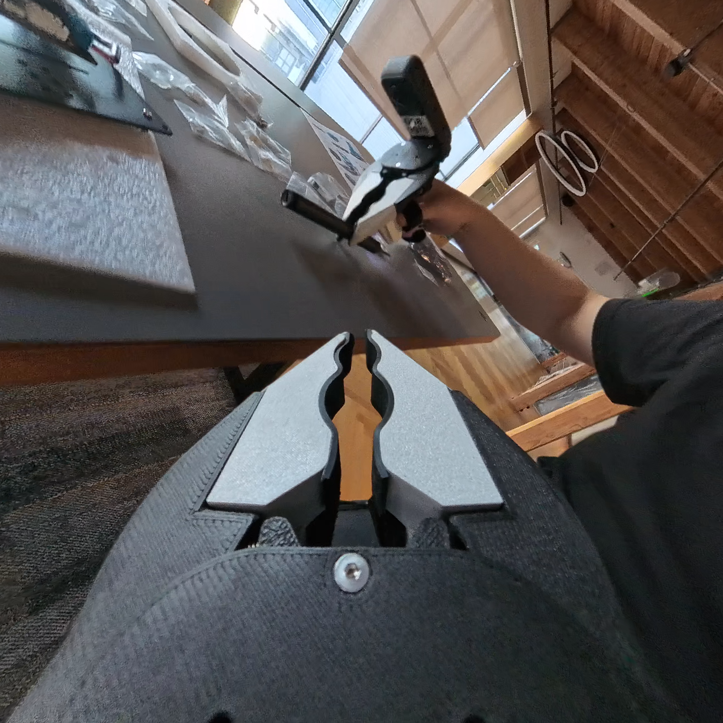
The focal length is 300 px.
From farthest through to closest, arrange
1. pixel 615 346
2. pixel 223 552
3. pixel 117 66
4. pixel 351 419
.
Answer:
pixel 351 419 → pixel 615 346 → pixel 117 66 → pixel 223 552

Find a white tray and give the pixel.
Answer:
(203, 43)

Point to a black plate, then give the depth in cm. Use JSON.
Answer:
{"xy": [58, 70], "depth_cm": 17.2}

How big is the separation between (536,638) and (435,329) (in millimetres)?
416

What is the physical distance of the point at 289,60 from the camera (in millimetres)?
3201

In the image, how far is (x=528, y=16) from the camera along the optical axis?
11.983ft

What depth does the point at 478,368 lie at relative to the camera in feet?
14.31

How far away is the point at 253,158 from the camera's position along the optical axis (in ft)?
1.06

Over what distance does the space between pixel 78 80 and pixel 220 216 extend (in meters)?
0.10

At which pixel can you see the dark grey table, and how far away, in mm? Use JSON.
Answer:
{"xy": [254, 273], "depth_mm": 215}

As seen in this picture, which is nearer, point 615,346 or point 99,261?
point 99,261

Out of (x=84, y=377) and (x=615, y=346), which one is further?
(x=615, y=346)

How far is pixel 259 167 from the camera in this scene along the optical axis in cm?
32.3

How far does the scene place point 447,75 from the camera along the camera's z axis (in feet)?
13.09

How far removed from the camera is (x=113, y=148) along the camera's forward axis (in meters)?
0.18

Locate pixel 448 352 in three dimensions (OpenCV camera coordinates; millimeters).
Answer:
(1103, -112, 3839)

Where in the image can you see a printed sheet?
(344, 152)

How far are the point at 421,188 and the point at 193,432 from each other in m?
1.18

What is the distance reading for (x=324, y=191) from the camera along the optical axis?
422mm

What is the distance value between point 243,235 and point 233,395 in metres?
1.26

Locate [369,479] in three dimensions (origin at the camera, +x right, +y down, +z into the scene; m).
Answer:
(0.043, 0.624, 1.599)
